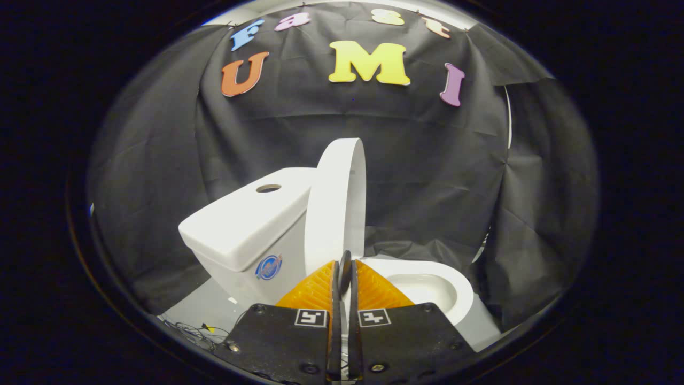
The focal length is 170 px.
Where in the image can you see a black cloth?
(427, 160)

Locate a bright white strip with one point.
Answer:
(251, 12)

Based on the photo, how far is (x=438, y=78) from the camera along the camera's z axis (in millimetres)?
467

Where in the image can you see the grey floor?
(197, 310)

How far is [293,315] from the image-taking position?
61 millimetres

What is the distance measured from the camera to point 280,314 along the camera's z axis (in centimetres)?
6.0

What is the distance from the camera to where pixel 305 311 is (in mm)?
66

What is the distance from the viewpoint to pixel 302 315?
63 mm
